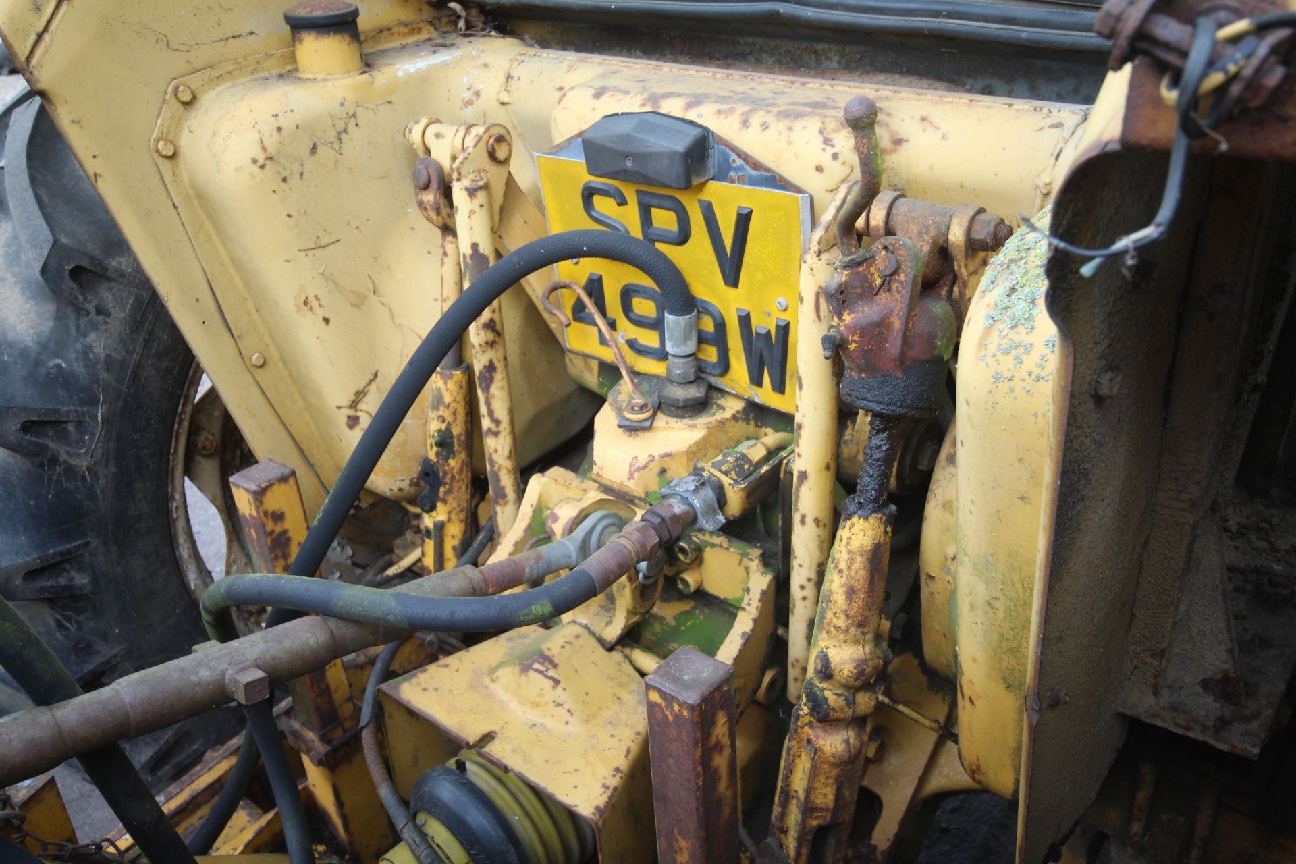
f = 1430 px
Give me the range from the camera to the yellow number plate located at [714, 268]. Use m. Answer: 1.362 m
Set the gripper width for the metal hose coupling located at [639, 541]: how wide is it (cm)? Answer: 3.3 cm
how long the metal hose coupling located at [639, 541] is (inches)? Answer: 4.1 in
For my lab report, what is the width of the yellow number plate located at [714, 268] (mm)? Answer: 281 mm
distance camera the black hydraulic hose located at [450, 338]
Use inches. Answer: 54.9 in
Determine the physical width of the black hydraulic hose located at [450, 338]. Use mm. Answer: 29 mm
